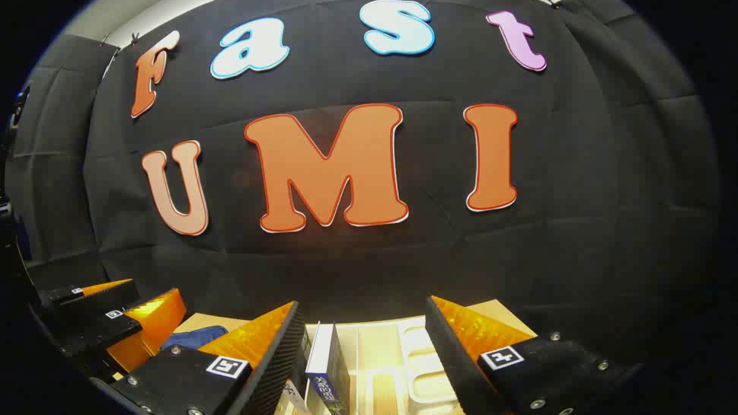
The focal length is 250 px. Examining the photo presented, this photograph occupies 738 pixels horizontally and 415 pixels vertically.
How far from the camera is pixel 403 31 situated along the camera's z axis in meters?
0.482

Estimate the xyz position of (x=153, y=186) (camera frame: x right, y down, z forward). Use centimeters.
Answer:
(-65.9, -6.5, 53.1)

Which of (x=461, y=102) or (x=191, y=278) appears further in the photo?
(x=191, y=278)

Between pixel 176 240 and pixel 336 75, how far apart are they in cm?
71.7

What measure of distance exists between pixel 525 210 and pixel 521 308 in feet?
1.517

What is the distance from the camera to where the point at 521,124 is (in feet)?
1.863

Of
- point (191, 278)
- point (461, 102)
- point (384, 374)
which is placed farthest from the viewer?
point (191, 278)

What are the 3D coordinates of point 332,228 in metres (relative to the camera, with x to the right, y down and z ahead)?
(-0.088, 0.057, 0.584)

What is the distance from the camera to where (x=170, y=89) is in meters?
0.439

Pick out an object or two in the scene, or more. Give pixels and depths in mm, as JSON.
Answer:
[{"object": "books", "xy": [327, 371], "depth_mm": 268}, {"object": "white rack", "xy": [425, 375], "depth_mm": 311}, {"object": "blue bag", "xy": [193, 337], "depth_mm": 419}]

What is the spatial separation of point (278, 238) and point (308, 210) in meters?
0.122

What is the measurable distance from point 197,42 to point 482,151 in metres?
0.897

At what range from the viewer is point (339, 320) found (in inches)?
27.16

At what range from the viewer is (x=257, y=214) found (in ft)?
1.855

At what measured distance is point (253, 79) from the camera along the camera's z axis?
1.548 ft

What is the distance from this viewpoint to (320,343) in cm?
33.9

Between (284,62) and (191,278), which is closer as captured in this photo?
(284,62)

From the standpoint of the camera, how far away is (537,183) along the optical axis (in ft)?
2.016
